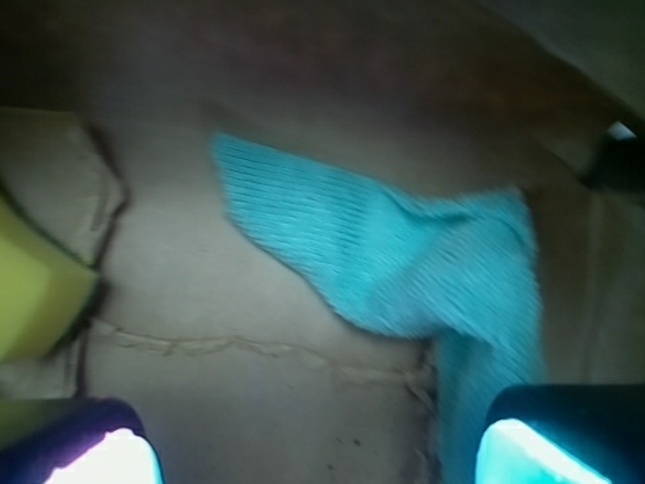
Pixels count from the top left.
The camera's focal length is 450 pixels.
Where in the image do you see the blue cloth, and how far from the camera (in cm)?
Answer:
(412, 258), 12 cm
Report the point-to-point distance between the spot at pixel (274, 297) and the spot at pixel (178, 279). In cm, please.
Answer:
About 3 cm
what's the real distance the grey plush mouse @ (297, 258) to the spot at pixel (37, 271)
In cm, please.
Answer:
Grey plush mouse not found
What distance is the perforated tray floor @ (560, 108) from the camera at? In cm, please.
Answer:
No perforated tray floor in view
Give a pixel on a brown cardboard floor, and its distance along the optical axis in cm.
Answer:
(256, 429), 13 cm
